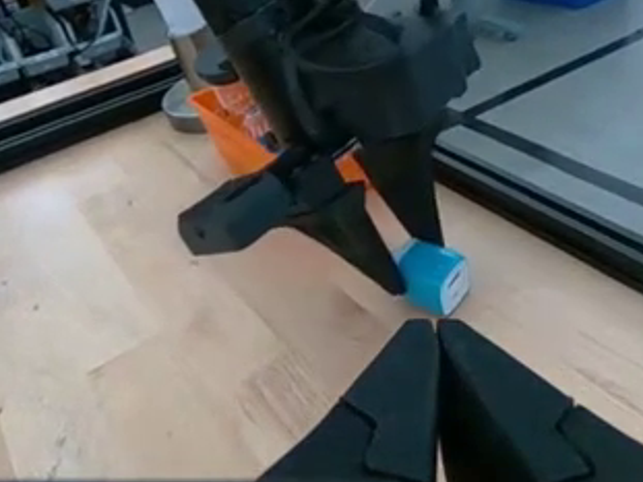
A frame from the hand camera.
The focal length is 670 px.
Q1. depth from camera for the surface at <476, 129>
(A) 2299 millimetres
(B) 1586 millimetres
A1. (A) 2299 millimetres

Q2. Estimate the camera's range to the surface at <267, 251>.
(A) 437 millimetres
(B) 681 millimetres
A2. (A) 437 millimetres

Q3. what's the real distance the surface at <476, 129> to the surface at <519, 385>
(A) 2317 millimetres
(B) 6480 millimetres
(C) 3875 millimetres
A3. (A) 2317 millimetres

